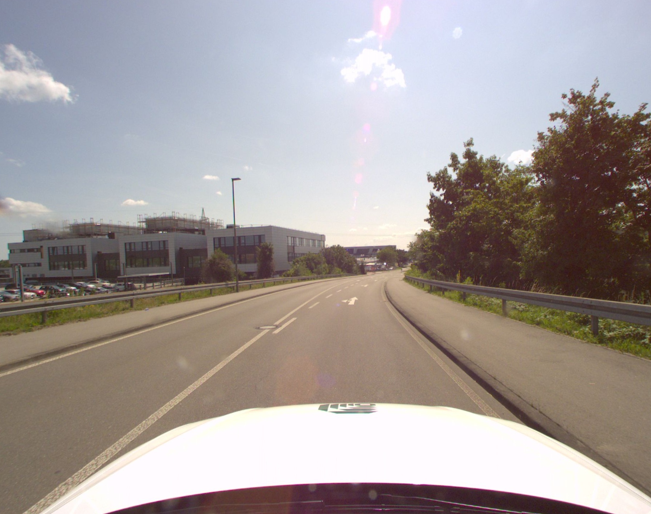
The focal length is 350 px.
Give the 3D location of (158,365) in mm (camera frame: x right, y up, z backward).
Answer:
(-2761, -1789, -5897)

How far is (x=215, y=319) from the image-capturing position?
37.4 feet

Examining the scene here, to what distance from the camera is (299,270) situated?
176ft

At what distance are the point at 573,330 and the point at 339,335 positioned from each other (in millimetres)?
4965

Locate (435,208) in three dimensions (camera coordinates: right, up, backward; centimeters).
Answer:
(790, 336, -2472)

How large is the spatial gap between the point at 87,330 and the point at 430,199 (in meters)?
21.8

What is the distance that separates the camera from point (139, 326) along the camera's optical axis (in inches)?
377

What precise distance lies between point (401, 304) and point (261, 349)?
8.86 metres

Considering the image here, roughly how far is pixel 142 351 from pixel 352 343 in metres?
4.17

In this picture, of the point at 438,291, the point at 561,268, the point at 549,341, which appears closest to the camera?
the point at 549,341

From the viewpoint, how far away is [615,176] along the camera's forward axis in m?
9.48

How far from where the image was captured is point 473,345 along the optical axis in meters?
6.16

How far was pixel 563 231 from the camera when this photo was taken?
36.5ft

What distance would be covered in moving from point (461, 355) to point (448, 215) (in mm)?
20867

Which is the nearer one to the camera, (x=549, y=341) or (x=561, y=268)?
(x=549, y=341)

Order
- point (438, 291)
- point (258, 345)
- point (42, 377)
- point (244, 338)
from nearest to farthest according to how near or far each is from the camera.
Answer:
point (42, 377), point (258, 345), point (244, 338), point (438, 291)

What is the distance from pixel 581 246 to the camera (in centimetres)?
1064

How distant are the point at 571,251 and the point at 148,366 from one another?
11971 mm

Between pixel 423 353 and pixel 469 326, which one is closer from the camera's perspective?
pixel 423 353

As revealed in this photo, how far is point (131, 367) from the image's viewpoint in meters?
5.78

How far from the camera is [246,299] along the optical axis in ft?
64.0

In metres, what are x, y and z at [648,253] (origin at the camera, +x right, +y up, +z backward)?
(9.99, 0.10, -10.36)

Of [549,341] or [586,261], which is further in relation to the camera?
[586,261]
